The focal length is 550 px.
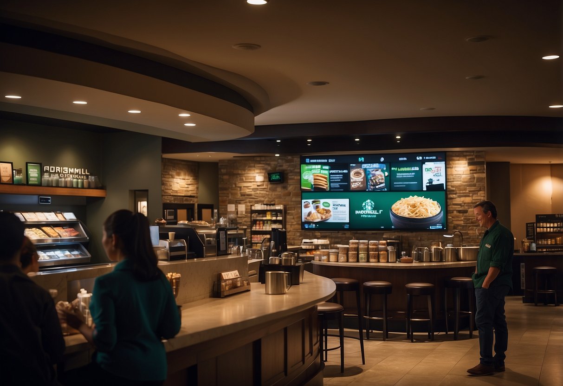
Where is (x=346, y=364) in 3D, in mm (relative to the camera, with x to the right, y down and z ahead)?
(690, 1834, 5840)

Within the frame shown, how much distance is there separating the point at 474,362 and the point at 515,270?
5.60 metres

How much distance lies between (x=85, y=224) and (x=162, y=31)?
6902 mm

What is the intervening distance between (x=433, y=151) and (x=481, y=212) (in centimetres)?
536

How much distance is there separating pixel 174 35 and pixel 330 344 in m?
4.21

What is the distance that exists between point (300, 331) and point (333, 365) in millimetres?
1529

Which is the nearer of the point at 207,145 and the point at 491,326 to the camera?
the point at 491,326

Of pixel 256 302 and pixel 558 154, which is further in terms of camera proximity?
pixel 558 154

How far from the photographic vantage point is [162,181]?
10.8m

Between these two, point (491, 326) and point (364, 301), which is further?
point (364, 301)

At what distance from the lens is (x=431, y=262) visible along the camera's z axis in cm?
777

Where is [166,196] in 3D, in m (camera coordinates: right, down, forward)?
(-2.29, 0.06, 10.88)

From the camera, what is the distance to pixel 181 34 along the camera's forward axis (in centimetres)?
455

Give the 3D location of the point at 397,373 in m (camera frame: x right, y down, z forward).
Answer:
(1.16, 1.81, 5.47)

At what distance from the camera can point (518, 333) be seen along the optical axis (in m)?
7.38

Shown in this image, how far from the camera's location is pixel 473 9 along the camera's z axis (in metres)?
4.10

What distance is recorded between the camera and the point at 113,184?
10.5m

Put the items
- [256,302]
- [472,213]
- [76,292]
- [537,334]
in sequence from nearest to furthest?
[76,292]
[256,302]
[537,334]
[472,213]

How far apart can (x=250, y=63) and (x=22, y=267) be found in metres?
3.63

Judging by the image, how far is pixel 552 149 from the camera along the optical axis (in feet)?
35.4

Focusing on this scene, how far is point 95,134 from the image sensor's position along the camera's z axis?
1052cm

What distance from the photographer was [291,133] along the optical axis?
9695 millimetres

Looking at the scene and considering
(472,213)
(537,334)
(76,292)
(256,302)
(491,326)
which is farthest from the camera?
(472,213)
